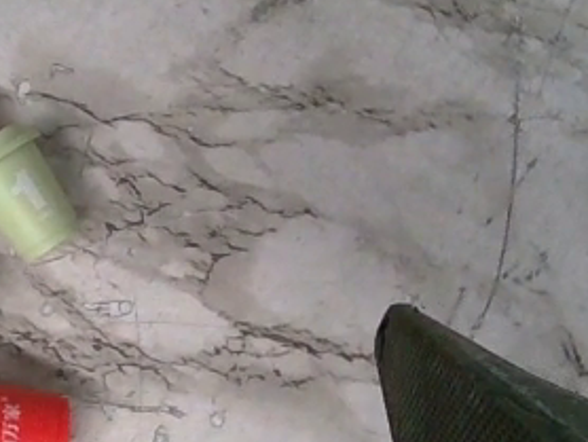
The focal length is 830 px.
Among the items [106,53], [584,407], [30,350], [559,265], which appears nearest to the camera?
[584,407]

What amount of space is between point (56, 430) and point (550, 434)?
21.1 cm

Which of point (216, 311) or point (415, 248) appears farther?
point (415, 248)

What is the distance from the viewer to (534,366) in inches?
13.27

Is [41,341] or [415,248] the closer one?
[41,341]

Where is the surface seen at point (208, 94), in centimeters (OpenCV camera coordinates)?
(-3.4, -4.9, 32.4)

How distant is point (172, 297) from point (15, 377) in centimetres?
6.5

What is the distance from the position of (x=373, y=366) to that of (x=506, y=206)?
0.083 metres

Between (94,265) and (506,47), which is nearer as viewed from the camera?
(94,265)

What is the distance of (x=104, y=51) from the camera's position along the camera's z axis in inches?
12.49

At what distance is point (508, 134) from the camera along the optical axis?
349mm

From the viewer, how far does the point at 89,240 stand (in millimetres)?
306

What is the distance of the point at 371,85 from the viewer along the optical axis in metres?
0.339

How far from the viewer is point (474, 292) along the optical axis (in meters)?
0.336

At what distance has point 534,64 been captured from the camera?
14.00 inches

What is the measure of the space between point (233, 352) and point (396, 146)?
103 mm

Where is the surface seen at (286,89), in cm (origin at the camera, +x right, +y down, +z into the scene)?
(-0.4, -5.1, 33.1)

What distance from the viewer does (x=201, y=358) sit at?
309 mm

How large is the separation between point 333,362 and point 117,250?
0.092 metres

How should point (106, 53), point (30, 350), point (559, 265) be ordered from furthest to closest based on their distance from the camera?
point (559, 265) → point (106, 53) → point (30, 350)

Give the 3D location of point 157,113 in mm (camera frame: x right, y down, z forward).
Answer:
(-53, -42, 319)

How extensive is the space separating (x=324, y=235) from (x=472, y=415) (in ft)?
0.709

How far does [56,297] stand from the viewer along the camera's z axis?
300mm
